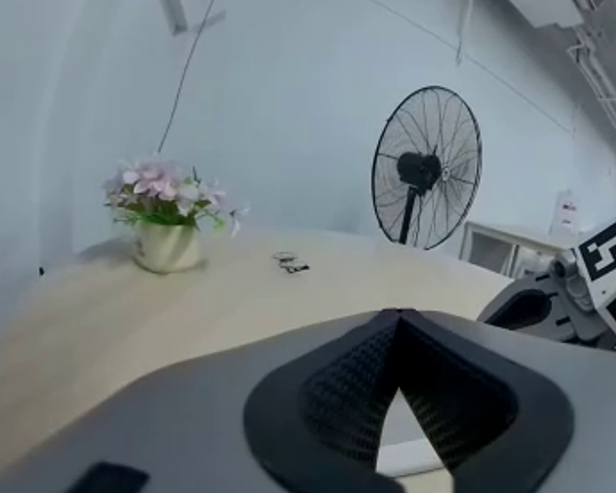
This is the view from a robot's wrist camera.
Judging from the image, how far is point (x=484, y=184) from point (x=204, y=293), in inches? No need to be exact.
Roughly 96 inches in a straight line.
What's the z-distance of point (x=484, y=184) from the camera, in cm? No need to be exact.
Depth: 205 centimetres.
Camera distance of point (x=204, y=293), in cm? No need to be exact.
Somewhere near 44 centimetres.
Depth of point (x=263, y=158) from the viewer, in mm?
1502 millimetres.
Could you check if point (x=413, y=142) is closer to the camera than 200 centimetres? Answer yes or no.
Yes.
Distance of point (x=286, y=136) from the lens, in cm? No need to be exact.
Maybe 149 centimetres.
